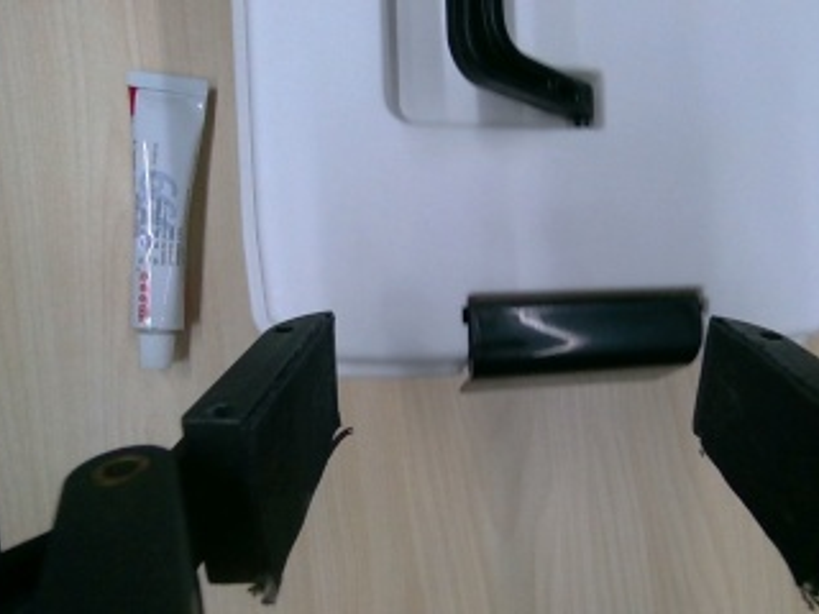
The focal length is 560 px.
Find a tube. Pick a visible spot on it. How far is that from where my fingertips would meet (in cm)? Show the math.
Where the fingertips would meet: at (506, 339), depth: about 11.2 cm
Tube: at (167, 98), depth: about 25.6 cm
Forward = object depth - fingertip depth = 25.6 - 11.2 = 14.4 cm
Right of the fingertips: about -14.5 cm
Down from the fingertips: about -10.3 cm
Straight-line distance = sqrt(forward^2 + right^2 + down^2) = sqrt(14.4^2 + (-14.5)^2 + (-10.3)^2) = 22.9 cm
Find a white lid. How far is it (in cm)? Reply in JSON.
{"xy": [157, 341], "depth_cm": 24.7}
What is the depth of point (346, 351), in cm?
14.1
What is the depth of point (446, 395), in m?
0.292
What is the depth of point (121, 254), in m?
0.258
